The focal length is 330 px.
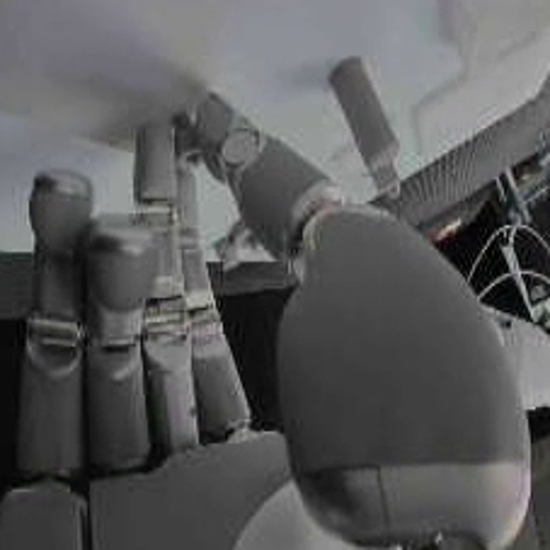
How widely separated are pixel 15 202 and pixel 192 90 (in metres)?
0.102

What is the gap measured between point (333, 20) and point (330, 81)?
25 millimetres

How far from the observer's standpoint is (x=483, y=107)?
24.9cm

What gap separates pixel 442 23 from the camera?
13.4 cm

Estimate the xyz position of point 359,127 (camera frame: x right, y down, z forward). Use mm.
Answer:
(34, -47, 121)

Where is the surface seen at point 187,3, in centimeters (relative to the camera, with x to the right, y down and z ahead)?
(-2.5, -6.3, 7.8)

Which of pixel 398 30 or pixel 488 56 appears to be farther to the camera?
pixel 488 56

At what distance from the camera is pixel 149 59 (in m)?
0.088

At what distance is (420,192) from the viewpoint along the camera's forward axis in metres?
0.457

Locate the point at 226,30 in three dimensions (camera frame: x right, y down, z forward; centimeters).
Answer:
(-1.5, -6.4, 9.3)

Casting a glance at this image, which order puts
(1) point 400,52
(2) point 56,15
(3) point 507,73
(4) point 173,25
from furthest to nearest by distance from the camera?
1. (3) point 507,73
2. (1) point 400,52
3. (4) point 173,25
4. (2) point 56,15

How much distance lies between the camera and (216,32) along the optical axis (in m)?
0.092

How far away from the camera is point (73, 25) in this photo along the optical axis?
0.066 meters

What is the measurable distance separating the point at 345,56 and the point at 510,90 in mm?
227

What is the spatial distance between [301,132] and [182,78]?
83 millimetres

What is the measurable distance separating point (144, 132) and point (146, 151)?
0.034ft

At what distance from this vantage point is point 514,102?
0.906 ft

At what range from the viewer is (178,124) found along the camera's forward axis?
116 millimetres

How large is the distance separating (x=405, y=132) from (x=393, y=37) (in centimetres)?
11.2

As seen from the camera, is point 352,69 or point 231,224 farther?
point 231,224

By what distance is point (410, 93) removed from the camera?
188 millimetres

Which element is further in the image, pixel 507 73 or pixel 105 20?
pixel 507 73

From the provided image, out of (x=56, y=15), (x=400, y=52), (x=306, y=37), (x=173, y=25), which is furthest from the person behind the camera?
(x=400, y=52)
